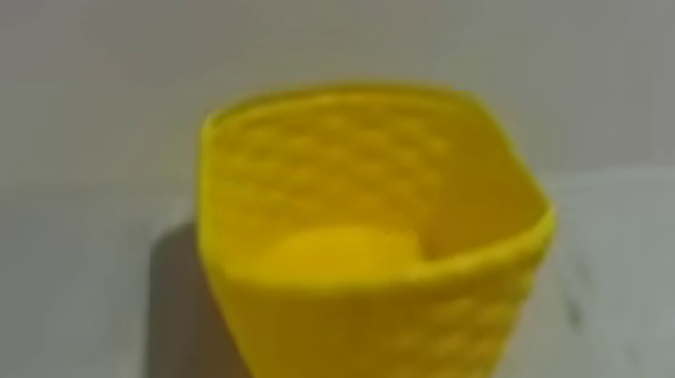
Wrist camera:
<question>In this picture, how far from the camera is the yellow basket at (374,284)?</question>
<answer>around 444 mm</answer>
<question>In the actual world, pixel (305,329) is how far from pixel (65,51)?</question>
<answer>around 375 mm</answer>
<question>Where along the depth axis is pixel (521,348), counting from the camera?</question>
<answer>around 566 mm</answer>
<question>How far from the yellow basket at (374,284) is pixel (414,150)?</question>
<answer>around 227 mm</answer>
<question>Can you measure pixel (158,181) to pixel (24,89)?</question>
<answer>around 137 mm</answer>
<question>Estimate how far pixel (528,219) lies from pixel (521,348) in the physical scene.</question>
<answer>around 99 mm</answer>
